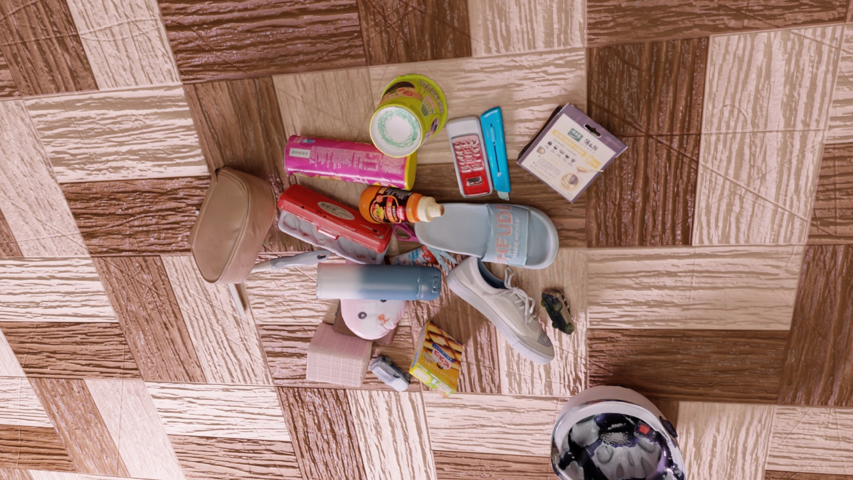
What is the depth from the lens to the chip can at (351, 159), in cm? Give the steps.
Edges: (284, 153), (416, 170)
Real size across the view ≈ 22.0 cm
Size in pixels = sqrt((416 - 284)^2 + (170 - 153)^2) = 133 px
Focal length ≈ 610 px
Depth = focal length * real size / size in pixels = 610 * 22.0 / 133 = 100.9 cm
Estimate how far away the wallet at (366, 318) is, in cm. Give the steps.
Edges: (334, 318), (401, 318)
Real size across the view ≈ 13.0 cm
Size in pixels = 401 - 334 = 67 px
Depth = focal length * real size / size in pixels = 610 * 13.0 / 67 = 118.4 cm
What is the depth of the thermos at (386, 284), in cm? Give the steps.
Edges: (316, 280), (441, 282)
Real size across the view ≈ 21.9 cm
Size in pixels = sqrt((441 - 316)^2 + (282 - 280)^2) = 125 px
Depth = focal length * real size / size in pixels = 610 * 21.9 / 125 = 106.9 cm
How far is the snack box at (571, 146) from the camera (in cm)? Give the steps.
Edges: (542, 127), (601, 172)
Real size across the view ≈ 11.6 cm
Size in pixels = sqrt((601 - 542)^2 + (172 - 127)^2) = 74 px
Depth = focal length * real size / size in pixels = 610 * 11.6 / 74 = 95.6 cm
